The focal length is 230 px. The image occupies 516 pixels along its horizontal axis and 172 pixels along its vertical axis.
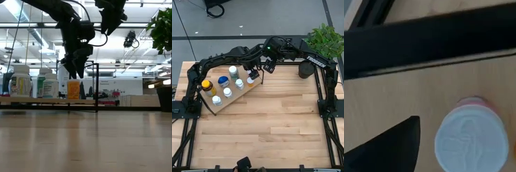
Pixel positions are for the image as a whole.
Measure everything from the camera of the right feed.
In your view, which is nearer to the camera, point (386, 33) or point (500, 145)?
point (386, 33)

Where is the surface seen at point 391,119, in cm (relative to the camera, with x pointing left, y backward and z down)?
(3.3, -20.2, 2.9)

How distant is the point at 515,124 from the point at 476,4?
12.5 cm

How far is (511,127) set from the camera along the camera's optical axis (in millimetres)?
180

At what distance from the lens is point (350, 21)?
0.238 meters

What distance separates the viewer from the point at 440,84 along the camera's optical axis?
19.1cm

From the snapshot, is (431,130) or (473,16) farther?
(431,130)

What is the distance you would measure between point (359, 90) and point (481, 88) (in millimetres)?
105

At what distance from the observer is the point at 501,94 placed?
7.10 inches

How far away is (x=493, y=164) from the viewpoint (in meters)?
0.112

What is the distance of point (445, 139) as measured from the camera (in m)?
0.116

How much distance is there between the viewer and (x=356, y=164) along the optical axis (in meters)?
0.064

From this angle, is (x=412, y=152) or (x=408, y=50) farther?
(x=412, y=152)

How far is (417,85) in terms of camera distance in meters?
0.195

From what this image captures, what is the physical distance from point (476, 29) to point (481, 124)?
71 millimetres

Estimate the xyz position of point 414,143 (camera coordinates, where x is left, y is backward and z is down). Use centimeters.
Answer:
(0.6, -9.6, 2.4)

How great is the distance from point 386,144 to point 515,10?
5.6 centimetres
